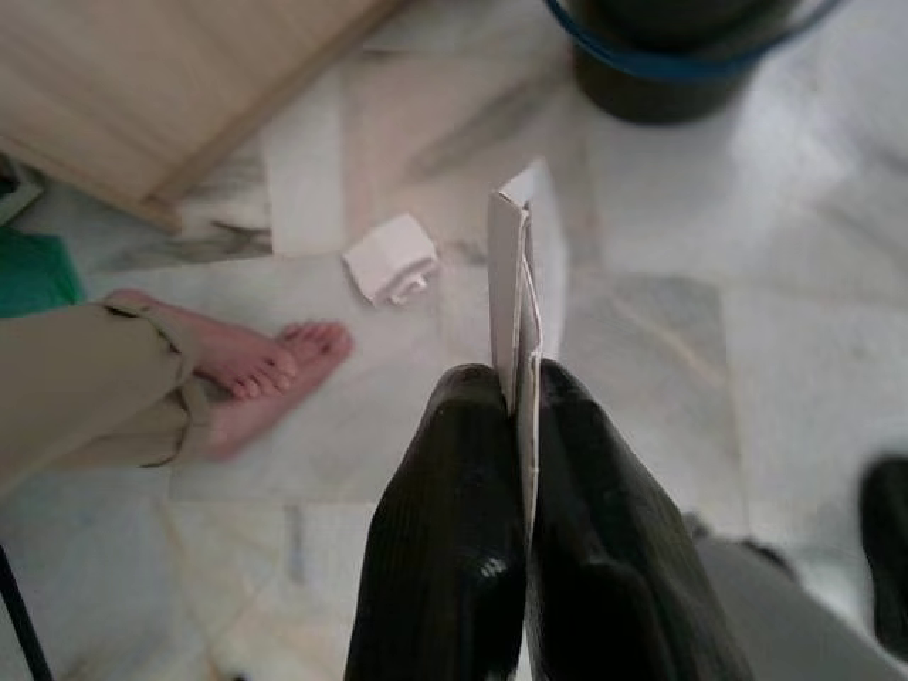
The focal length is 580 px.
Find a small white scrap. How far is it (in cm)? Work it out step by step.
Position in the image: (395, 256)
Edge pixels: (358, 287), (429, 238)
Size in the image = √((429 − 358)² + (287 − 238)²) = 86 px
Real size ≈ 10.7 cm
Depth = focal length × real size ÷ size in the image = 580 × 10.7 ÷ 86 = 72.2 cm
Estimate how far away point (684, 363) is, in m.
0.631
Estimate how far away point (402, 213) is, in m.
0.733
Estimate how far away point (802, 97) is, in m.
0.655
